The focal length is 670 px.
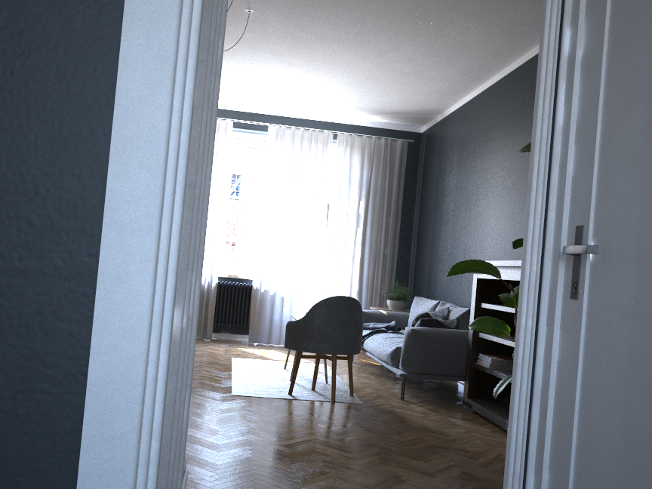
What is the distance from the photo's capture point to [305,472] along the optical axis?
3.23 m

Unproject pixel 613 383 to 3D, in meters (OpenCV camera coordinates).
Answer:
(0.72, 0.35, 1.68)

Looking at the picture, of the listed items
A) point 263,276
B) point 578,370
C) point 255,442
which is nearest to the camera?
point 578,370

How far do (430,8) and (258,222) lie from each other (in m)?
4.11

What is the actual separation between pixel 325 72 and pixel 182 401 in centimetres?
544

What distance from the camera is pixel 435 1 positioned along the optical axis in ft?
16.0

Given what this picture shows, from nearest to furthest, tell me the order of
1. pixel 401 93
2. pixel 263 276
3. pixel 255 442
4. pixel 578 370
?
1. pixel 578 370
2. pixel 255 442
3. pixel 401 93
4. pixel 263 276

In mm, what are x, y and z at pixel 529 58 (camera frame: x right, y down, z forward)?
(1736, -1588, 5752)

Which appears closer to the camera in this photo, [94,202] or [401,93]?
[94,202]

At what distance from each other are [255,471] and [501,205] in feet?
12.3

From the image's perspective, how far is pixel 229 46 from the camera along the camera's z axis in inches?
247

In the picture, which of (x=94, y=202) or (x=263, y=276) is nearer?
(x=94, y=202)

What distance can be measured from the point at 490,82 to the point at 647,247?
17.5 feet

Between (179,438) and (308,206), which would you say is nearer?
(179,438)

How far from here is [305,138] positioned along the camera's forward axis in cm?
858

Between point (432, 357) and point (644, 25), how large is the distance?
3941mm

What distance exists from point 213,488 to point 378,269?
19.5 ft

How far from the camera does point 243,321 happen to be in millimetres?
8574

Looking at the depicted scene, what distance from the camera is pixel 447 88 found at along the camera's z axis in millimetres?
7023

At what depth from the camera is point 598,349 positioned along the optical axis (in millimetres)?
1761

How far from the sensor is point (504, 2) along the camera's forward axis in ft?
15.7

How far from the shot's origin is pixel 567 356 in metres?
1.90

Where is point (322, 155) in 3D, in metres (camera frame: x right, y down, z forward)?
(-0.04, -1.13, 8.56)
